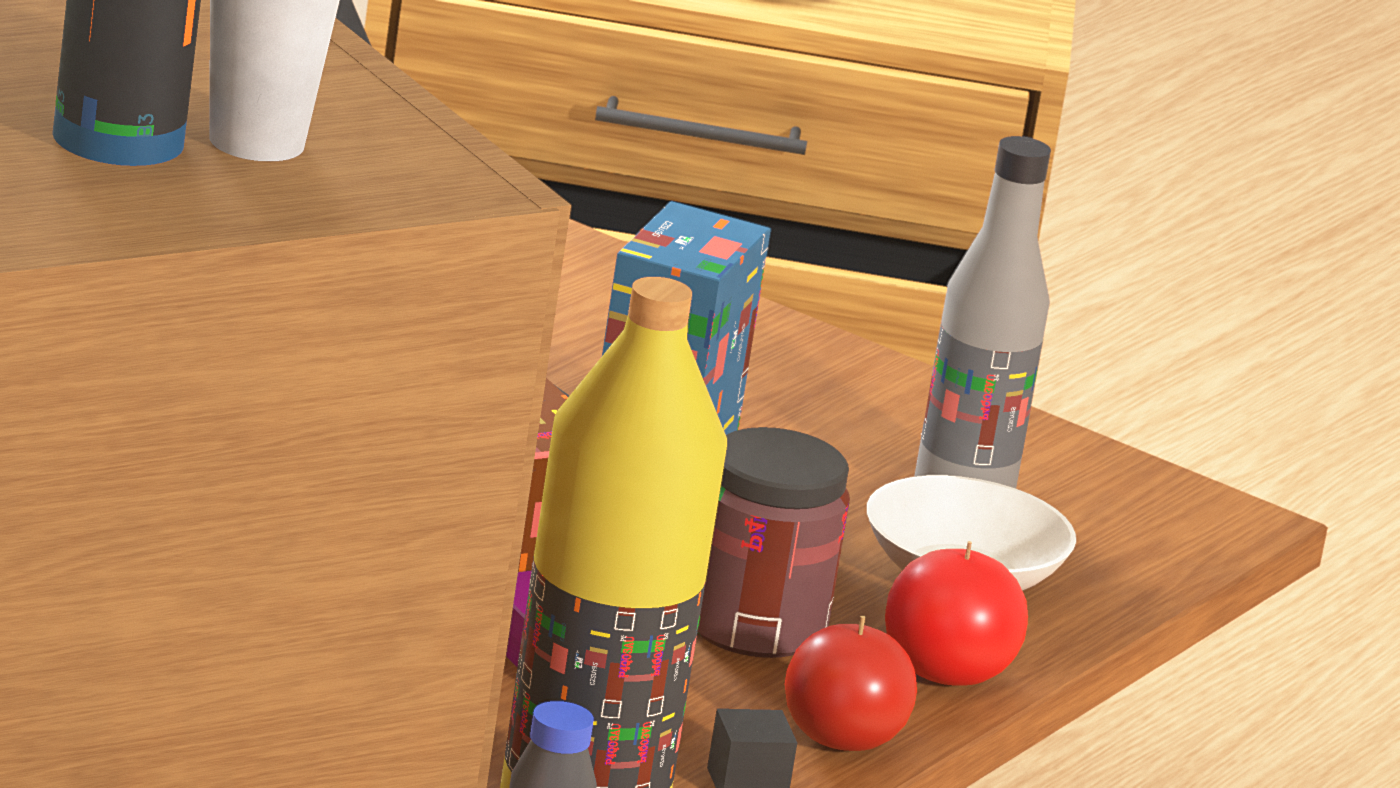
[request] I'm wondering how far the bottle at pixel (624, 547) is from the bowl at pixel (973, 516).
(A) 0.3 m
(B) 0.5 m
[reply] B
[request] Camera-to-jar at pixel (774, 542) range?
(A) 3.3 m
(B) 6.4 m
[reply] A
[request] In this picture, how far from the camera is the bowl at pixel (973, 516)?
(A) 3.6 m
(B) 14.0 m
(C) 1.8 m
(D) 7.1 m
[reply] A
[request] Give me the range from the camera to the block at pixel (751, 749).
(A) 1.5 m
(B) 3.2 m
[reply] B
[request] Find out if the bottle at pixel (624, 547) is farther than 2 m from the camera
(A) No
(B) Yes
[reply] B
